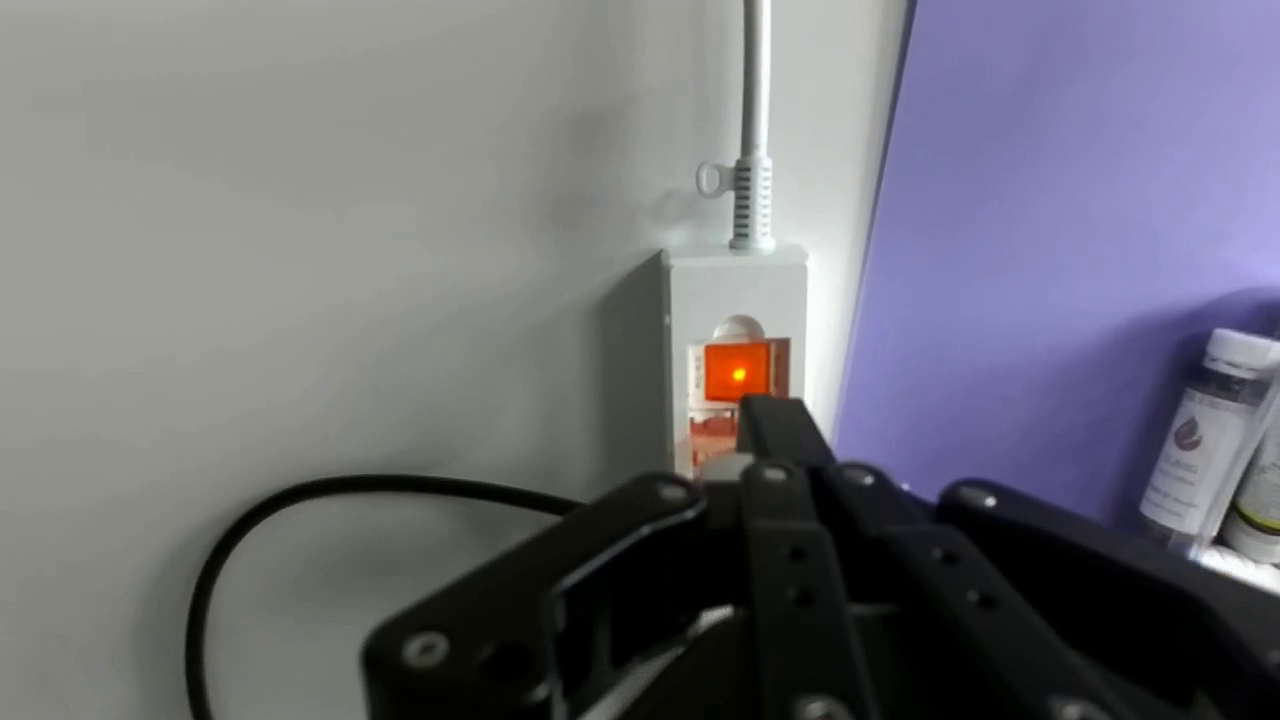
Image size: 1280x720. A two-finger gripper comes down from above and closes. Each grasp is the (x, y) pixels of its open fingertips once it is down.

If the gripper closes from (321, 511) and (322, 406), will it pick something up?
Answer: No

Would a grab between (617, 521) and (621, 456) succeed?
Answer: No

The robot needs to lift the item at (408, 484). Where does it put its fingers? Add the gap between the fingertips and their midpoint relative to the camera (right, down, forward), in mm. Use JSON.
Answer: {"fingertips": [[444, 449], [448, 514]], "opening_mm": 29, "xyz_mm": [-80, 48, 296]}

